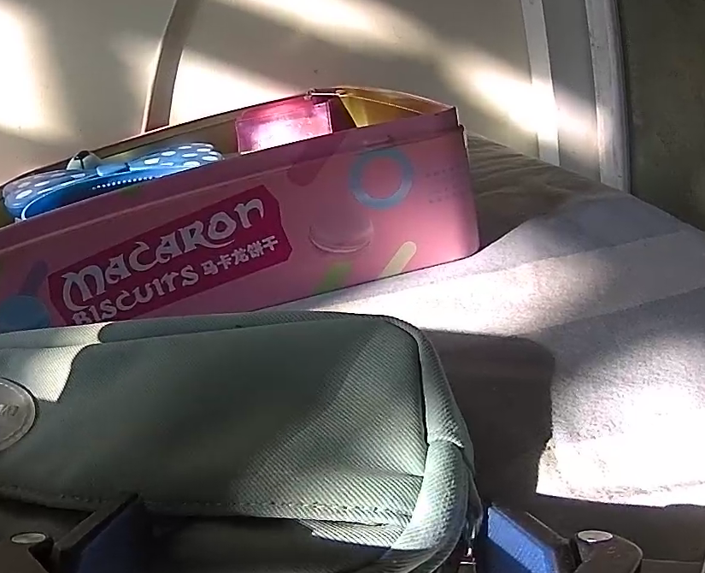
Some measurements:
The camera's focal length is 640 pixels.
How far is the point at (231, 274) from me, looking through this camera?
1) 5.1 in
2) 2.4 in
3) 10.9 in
3) 10.9 in
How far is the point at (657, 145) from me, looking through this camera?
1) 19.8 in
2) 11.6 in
1) 19.8 in
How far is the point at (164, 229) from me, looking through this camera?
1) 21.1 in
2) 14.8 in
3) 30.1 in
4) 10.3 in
4) 10.3 in
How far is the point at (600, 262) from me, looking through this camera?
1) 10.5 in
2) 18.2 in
1) 10.5 in
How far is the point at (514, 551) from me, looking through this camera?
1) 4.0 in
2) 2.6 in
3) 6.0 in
1) 4.0 in
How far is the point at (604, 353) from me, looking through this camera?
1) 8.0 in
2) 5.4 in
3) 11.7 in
1) 8.0 in
